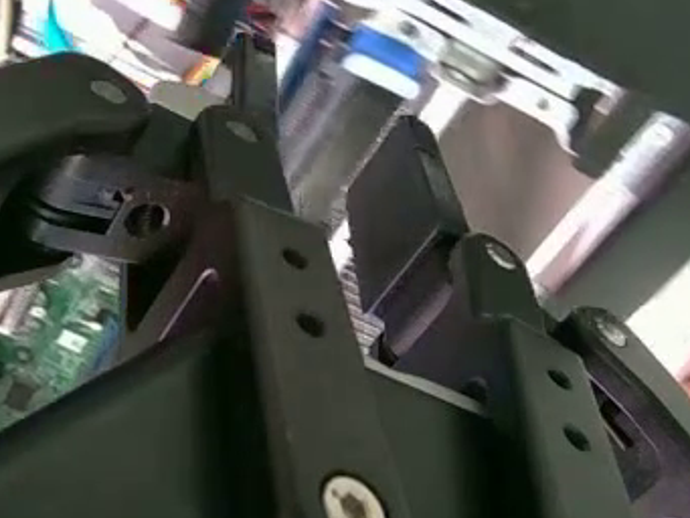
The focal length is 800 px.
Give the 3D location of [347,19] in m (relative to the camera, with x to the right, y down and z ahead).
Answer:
(0.000, -0.053, 0.174)

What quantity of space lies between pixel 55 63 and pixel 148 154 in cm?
1.8

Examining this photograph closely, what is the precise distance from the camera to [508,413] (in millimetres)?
93

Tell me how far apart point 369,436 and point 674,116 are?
0.129m

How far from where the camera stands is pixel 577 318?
12.5 centimetres

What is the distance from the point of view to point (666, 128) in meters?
0.177

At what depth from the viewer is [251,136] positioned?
116mm

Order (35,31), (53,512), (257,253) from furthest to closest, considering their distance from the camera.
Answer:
(35,31) → (257,253) → (53,512)

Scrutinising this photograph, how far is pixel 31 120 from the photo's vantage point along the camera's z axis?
0.093m

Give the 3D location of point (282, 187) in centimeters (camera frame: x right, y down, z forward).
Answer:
(-0.9, -1.0, 10.8)

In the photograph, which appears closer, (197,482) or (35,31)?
(197,482)

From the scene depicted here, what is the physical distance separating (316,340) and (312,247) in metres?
0.016

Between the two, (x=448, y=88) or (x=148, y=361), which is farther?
(x=448, y=88)

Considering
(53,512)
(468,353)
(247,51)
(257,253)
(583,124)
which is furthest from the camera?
(583,124)

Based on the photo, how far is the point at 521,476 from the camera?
0.280ft

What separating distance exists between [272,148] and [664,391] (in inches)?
2.52

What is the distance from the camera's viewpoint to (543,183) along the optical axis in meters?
0.254

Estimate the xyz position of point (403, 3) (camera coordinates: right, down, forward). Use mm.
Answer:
(12, -52, 159)

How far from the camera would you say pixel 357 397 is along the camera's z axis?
0.078m

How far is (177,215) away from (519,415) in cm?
5.1

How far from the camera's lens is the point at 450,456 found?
88mm

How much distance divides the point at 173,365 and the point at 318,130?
12.3cm
